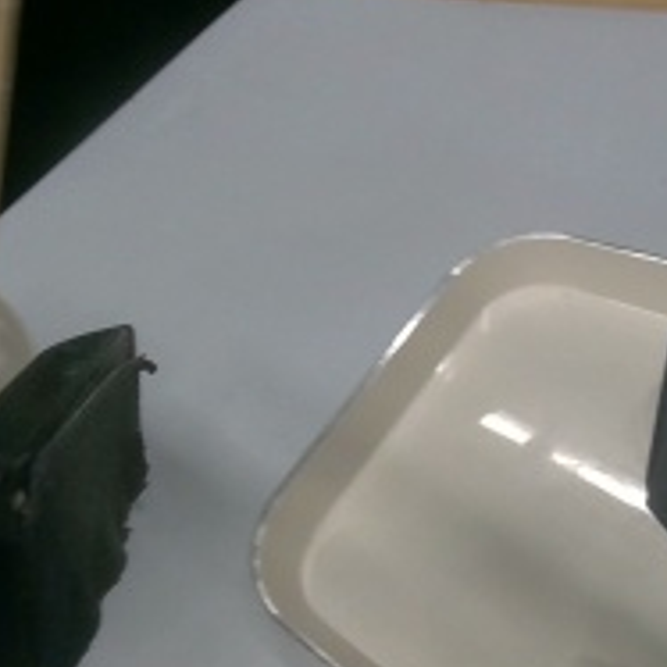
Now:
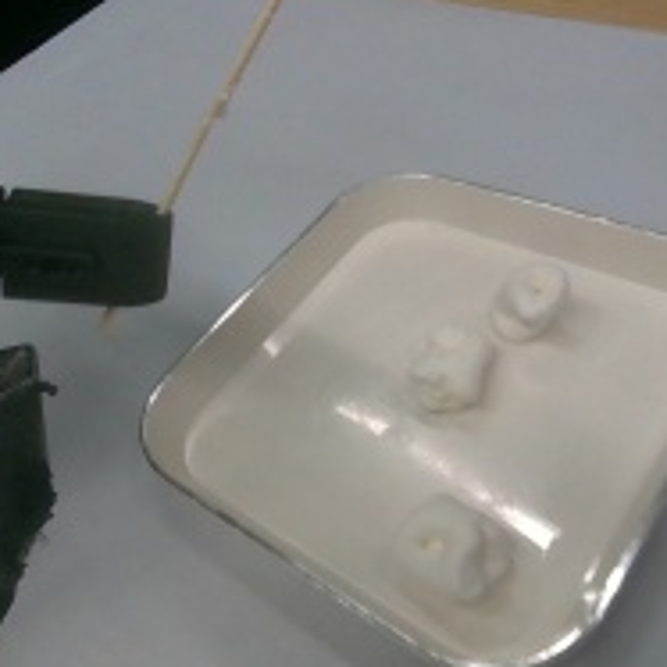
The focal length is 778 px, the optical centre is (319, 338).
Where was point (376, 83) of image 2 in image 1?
[490, 112]
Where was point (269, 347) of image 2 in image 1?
[390, 446]
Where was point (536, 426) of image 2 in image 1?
out of view
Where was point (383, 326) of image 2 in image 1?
[521, 418]
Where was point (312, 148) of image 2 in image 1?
[423, 195]
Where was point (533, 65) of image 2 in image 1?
out of view
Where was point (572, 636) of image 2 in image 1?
out of view
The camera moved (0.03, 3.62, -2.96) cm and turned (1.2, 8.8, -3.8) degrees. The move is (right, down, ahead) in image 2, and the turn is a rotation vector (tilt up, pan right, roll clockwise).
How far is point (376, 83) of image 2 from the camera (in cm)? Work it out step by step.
In image 1: (490, 112)
Lens distortion: small
Without the rotation = (490, 112) rotated by (-1.2, -8.8, 3.8) degrees = (381, 142)
Parallax in y = 142 - 83 = 59 px
Pixels from centre = 142 - 338 = -196 px
Depth = (focal length * move down - pixels from centre * move ahead) / parallax = (778 * 3.62 - (-196) * (-2.96)) / 59 = (2816.36 - 580.16) / 59 = 2236.2 / 59 = 37.9 cm
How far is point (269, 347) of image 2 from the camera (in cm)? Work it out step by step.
In image 1: (390, 446)
Lens distortion: small
Without the rotation = (390, 446) rotated by (-1.2, -8.8, 3.8) degrees = (262, 463)
Parallax in y = 463 - 347 = 116 px
Pixels from centre = 463 - 338 = 125 px
Depth = (focal length * move down - pixels from centre * move ahead) / parallax = (778 * 3.62 - 125 * (-2.96)) / 116 = (2816.36 - (-370)) / 116 = 3186.36 / 116 = 27.5 cm
